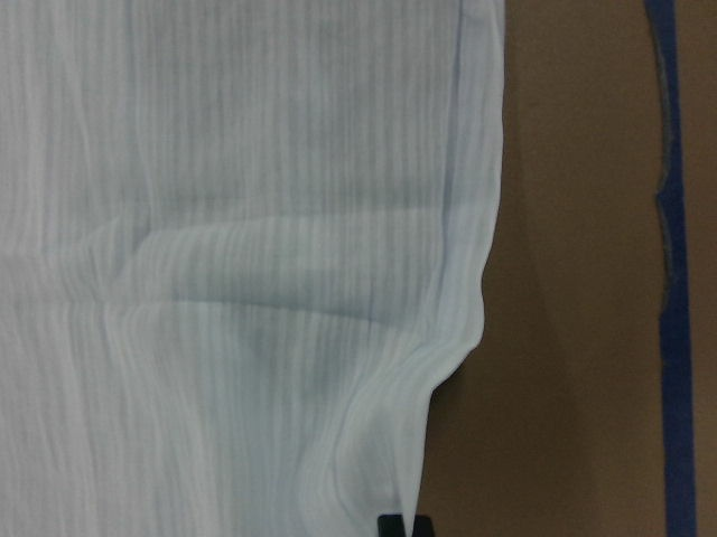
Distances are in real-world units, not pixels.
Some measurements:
Question: Checking: how far is pixel (x=559, y=423) from pixel (x=365, y=309)?
Answer: About 7.6 cm.

Question: Need depth of pixel (x=559, y=423) from the camera.
Answer: 17.6 cm, roughly.

Question: Please tell me the depth of pixel (x=128, y=339) as seen from the camera.
Answer: About 18.7 cm from the camera.

